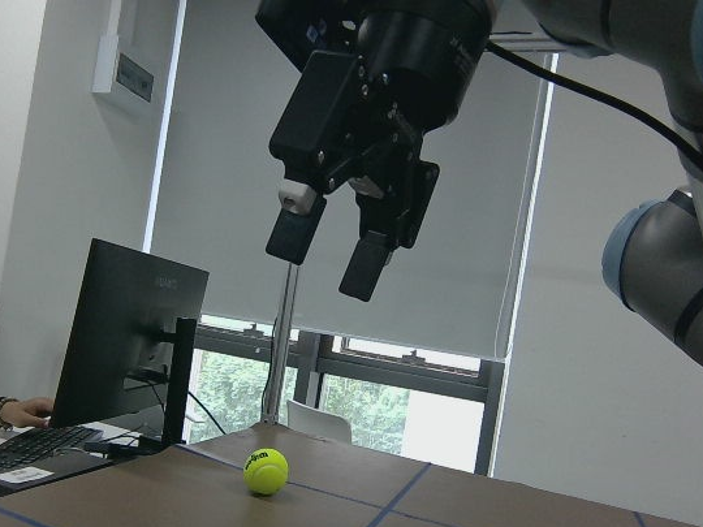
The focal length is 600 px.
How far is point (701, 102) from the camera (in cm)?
33.8
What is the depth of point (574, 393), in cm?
223.2
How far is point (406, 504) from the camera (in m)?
0.968
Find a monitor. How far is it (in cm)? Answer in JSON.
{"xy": [128, 361], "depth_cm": 114.4}
